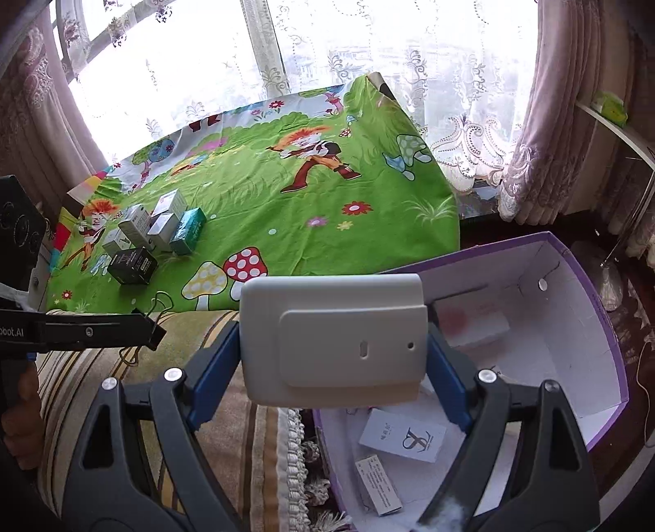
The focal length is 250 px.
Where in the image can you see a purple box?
(581, 310)

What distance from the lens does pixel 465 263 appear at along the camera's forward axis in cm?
24.0

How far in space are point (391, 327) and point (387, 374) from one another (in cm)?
2.1

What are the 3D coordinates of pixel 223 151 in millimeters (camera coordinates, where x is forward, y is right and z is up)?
(539, -264, 251)

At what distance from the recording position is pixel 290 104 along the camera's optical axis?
0.61 m

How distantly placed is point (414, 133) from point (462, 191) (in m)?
0.76

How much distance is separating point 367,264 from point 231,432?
0.634ft

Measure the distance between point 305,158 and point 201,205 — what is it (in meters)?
0.20

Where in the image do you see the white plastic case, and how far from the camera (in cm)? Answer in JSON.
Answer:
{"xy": [333, 339], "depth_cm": 9.8}

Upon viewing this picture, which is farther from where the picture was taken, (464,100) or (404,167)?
(464,100)

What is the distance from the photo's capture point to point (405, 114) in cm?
33.9

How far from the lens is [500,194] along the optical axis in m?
0.92

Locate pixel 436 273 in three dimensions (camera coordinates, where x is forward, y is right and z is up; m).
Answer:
(0.243, 0.108, -0.020)

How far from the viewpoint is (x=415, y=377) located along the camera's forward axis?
3.79 inches

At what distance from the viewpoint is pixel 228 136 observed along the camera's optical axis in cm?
59.1

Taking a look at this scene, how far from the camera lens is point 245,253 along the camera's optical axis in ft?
0.95

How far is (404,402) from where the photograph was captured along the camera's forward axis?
99 millimetres

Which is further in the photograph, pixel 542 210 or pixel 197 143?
pixel 542 210

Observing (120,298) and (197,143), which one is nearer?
(120,298)
